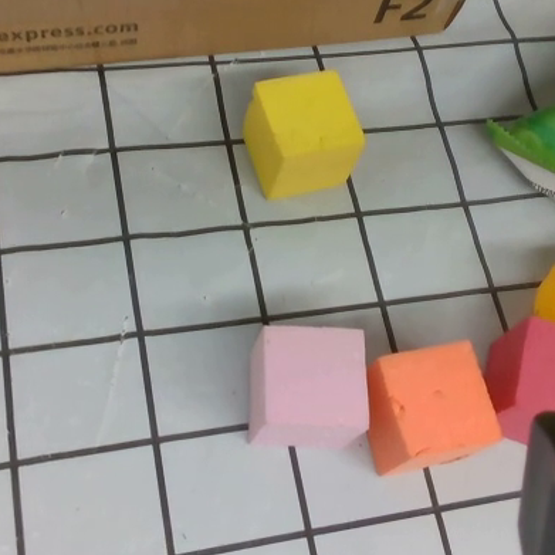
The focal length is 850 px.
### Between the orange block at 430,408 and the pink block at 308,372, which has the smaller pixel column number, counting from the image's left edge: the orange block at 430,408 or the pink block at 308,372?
The pink block.

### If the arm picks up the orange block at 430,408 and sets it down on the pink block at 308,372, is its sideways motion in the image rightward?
No.

